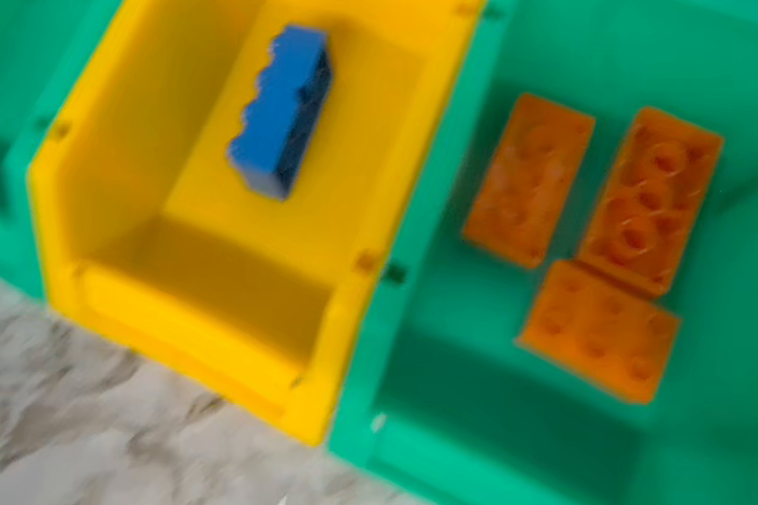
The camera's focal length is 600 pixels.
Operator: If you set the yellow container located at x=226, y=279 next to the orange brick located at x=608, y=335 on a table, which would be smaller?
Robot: The orange brick
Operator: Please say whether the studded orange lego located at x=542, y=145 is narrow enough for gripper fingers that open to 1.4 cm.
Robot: No
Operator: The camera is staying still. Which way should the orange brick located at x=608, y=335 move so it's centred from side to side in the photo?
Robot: Left
